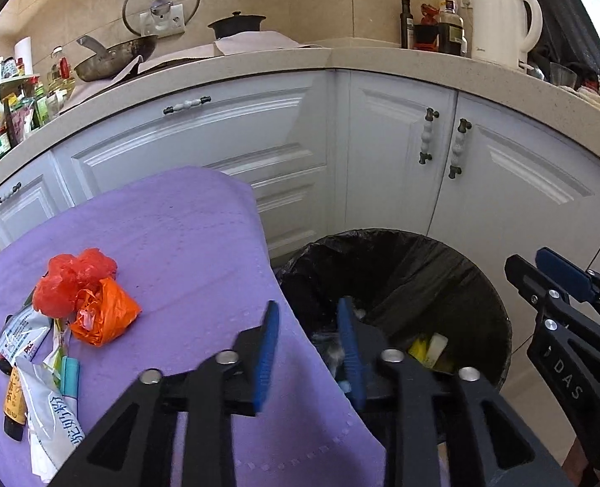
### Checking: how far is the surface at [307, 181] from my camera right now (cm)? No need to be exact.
It's about 81 cm away.

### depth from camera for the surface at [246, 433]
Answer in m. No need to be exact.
About 0.10 m.

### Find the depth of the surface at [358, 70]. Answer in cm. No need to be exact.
Roughly 54 cm from the viewpoint.

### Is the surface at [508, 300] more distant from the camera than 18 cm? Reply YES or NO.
YES

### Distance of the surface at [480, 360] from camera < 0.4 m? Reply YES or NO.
YES

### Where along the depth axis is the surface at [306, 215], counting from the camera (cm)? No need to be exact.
90 cm.

